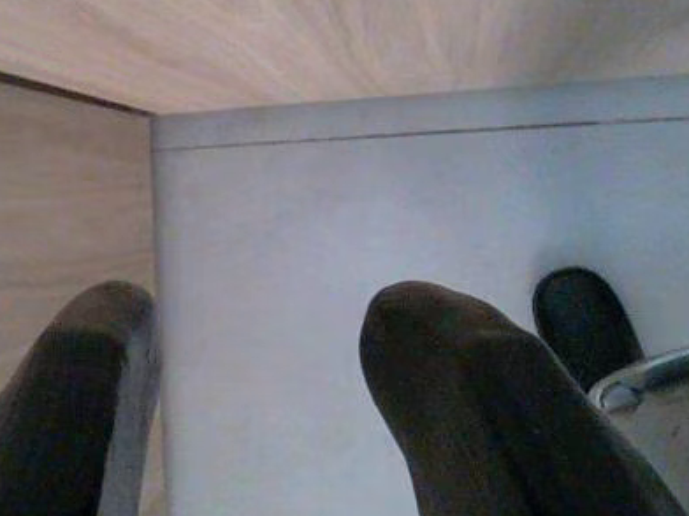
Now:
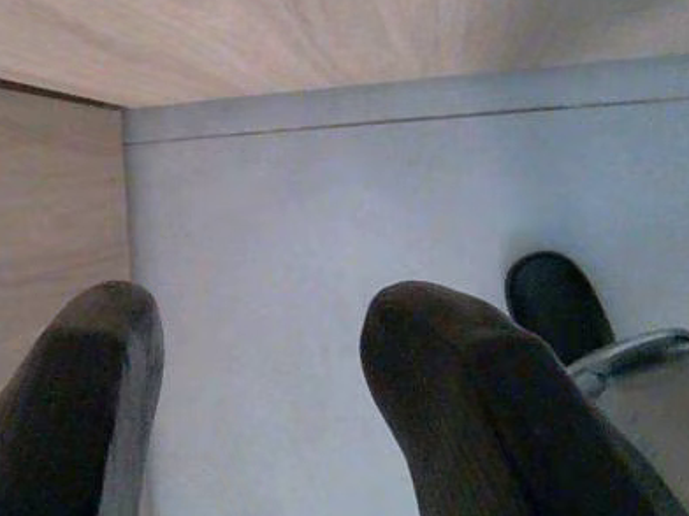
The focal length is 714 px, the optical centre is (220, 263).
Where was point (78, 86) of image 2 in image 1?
[110, 91]
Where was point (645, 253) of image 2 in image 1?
[677, 272]
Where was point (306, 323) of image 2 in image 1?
[330, 334]
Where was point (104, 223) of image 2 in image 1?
[130, 228]
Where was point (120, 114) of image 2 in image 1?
[149, 121]
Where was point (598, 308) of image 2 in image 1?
[627, 325]
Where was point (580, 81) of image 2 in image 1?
[614, 97]
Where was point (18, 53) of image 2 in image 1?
[56, 55]
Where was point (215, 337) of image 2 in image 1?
[237, 346]
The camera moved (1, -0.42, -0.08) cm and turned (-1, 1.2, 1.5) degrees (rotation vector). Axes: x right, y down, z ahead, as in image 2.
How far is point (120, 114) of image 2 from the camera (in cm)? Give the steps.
Match in image 1: (149, 121)
Lens distortion: small
With the camera's turn undone = (149, 121) rotated by (1, -1.2, -1.5) degrees = (130, 110)
Parallax in x = 130 - 120 = 10 px
Pixels from centre = 130 - 220 = -90 px
Depth = (focal length × move right - pixels from centre × move ahead) / parallax = (714 × 1 - (-90) × (-0.08)) / 10 = (714 - 7.2) / 10 = 706.8 / 10 = 70.7 cm
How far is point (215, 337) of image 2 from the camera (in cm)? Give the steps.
Match in image 1: (237, 346)
Lens distortion: small
With the camera's turn undone = (237, 346) rotated by (1, -1.2, -1.5) degrees = (224, 333)
Parallax in x = 224 - 215 = 9 px, too small to triangulate
Estimated depth ≈ 73.0 cm
